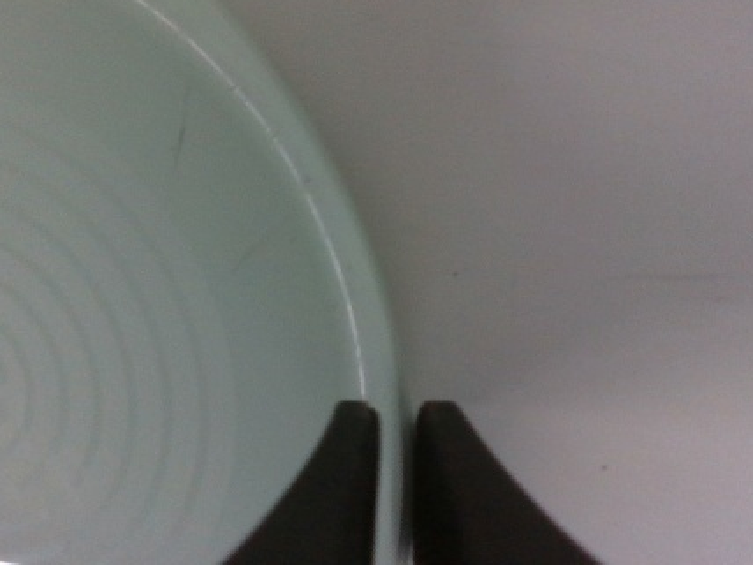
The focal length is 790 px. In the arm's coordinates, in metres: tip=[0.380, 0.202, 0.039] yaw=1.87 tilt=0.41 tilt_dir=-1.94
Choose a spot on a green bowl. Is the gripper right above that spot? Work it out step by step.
Green bowl: pixel (53, 266)
Going straight down, the gripper lands at: (395, 459)
Offset right in the picture ~ -0.071 m
Offset up in the picture ~ 0.024 m
Picture right, in the arm's axes = (cos(yaw), sin(yaw)) = (cos(1.87), sin(1.87)) = (-0.295, 0.956)
Picture up, in the arm's axes = (-sin(yaw), cos(yaw)) = (-0.956, -0.295)
Move = offset right * picture right + offset up * picture up = -0.071 * (-0.295, 0.956) + 0.024 * (-0.956, -0.295) = (-0.002, -0.075) m
Goal = tip + move = (0.380, 0.202) + (-0.002, -0.075) = (0.378, 0.127) m
Length of the move = sqrt((-0.002)**2 + (-0.075)**2) = 0.075 m
Lined up (within 0.02 m)? 0.075 >= 0.02, so no
